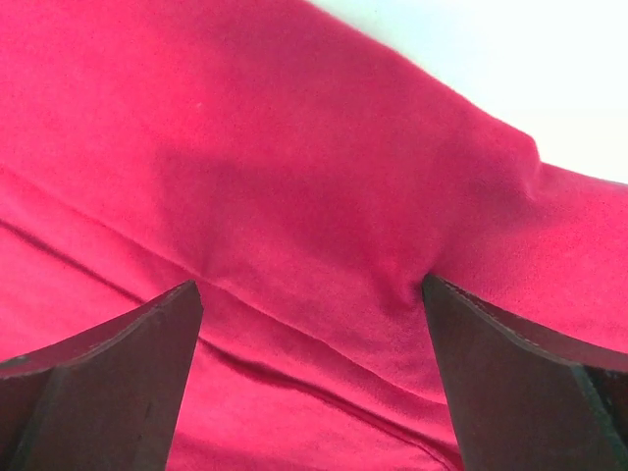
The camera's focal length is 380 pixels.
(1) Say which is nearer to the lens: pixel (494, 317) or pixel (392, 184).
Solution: pixel (494, 317)
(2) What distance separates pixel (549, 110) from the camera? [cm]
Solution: 12.8 centimetres
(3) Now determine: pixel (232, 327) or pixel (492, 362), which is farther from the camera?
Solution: pixel (232, 327)
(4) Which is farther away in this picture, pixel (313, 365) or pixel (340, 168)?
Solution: pixel (313, 365)
